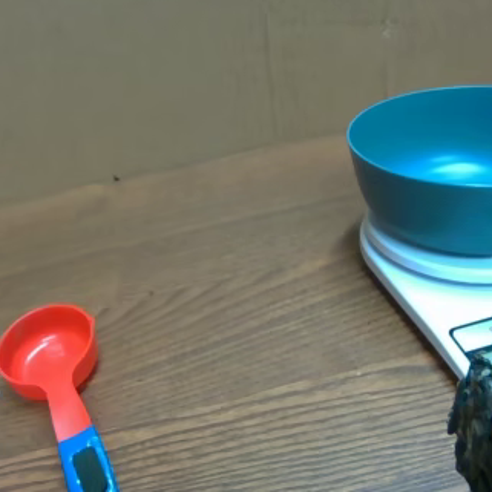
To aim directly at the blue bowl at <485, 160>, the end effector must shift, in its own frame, down.
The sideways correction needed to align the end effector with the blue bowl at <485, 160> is 21cm right.
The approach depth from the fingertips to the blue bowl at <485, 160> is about 31cm.
